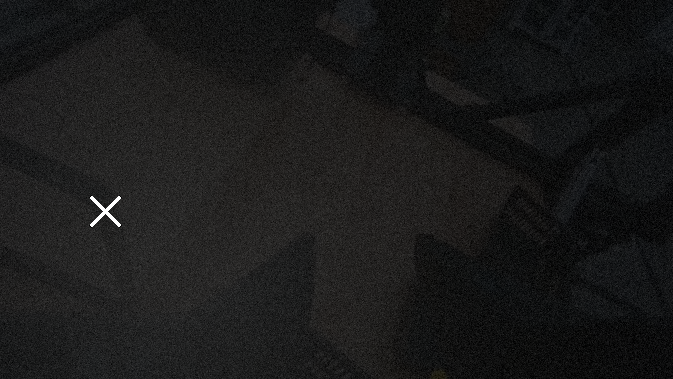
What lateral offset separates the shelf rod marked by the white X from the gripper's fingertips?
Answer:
112 mm left
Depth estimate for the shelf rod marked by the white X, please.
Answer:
147 mm
